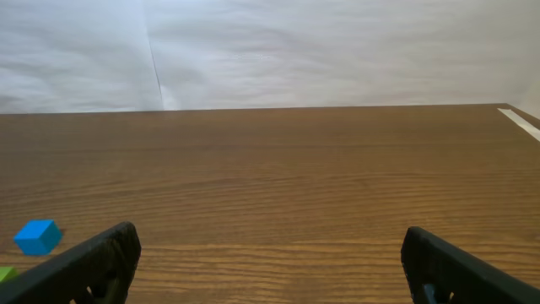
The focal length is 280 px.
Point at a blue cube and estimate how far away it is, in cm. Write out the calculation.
Location: (38, 237)
Endpoints: (26, 224), (51, 250)
Size in the image = √((51 - 26)² + (250 - 224)²) = 36 px
Real size ≈ 4.0 cm
Depth = focal length × real size / size in the image = 280 × 4.0 / 36 = 31.1 cm
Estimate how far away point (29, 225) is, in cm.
30.4
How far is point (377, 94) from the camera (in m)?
0.629
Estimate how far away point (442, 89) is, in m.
0.628
